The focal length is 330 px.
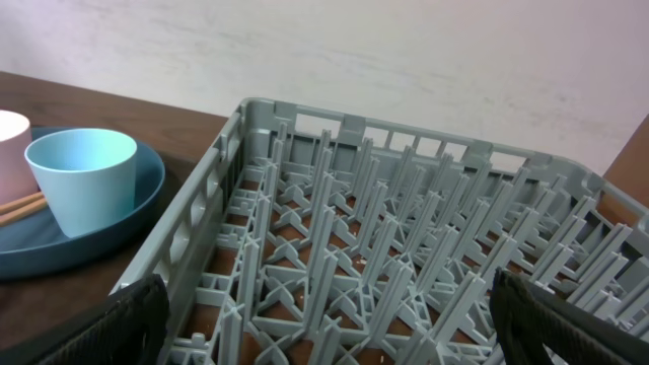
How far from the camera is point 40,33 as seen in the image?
54.5 centimetres

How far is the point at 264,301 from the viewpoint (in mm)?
270

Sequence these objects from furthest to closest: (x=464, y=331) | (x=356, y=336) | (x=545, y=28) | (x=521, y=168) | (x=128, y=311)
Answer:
(x=545, y=28) > (x=521, y=168) > (x=464, y=331) > (x=356, y=336) > (x=128, y=311)

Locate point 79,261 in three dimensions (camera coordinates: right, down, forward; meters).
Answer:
(-0.196, 0.065, 0.264)

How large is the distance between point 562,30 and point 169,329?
2.144ft

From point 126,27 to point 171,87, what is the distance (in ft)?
0.366

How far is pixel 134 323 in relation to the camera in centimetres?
8.1

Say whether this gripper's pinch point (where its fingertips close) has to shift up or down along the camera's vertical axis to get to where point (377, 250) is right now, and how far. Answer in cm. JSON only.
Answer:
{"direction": "down", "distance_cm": 2.7}

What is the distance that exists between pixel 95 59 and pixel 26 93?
0.116 metres

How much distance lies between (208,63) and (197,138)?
0.141 m

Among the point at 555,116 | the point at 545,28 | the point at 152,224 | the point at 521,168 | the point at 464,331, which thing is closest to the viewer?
the point at 464,331

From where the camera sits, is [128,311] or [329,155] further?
[329,155]

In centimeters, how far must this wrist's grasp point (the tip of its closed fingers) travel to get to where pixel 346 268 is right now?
23.5

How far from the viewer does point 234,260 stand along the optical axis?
12.37 inches

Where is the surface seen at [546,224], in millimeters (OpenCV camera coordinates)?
(326, 63, 473)

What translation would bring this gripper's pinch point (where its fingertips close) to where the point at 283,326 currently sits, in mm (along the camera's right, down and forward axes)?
(-29, 77, 158)

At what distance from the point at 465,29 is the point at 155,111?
1.737 ft

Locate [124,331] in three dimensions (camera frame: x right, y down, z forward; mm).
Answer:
(-47, 36, 77)

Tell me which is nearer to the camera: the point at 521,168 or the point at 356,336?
the point at 356,336

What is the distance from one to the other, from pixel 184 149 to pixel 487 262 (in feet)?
1.347

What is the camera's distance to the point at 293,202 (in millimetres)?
410

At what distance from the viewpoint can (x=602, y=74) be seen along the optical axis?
1.768 ft

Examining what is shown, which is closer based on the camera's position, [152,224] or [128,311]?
[128,311]

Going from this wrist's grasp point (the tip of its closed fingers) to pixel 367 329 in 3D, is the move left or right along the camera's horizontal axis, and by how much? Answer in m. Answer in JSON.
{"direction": "right", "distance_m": 0.037}

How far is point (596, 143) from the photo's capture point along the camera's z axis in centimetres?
59.6

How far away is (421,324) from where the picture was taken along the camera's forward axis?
0.281 metres

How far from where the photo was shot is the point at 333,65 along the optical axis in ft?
1.804
